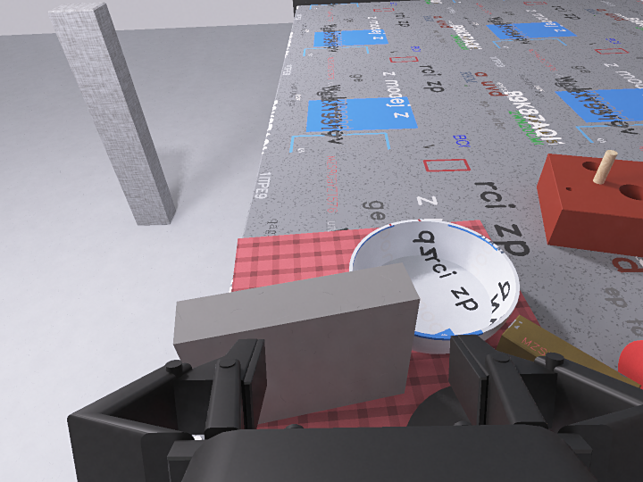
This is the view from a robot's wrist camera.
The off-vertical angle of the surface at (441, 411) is 90 degrees.
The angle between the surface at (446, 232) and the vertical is 9 degrees.
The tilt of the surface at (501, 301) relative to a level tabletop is 67 degrees.
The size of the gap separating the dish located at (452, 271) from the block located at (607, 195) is 7.3 cm.
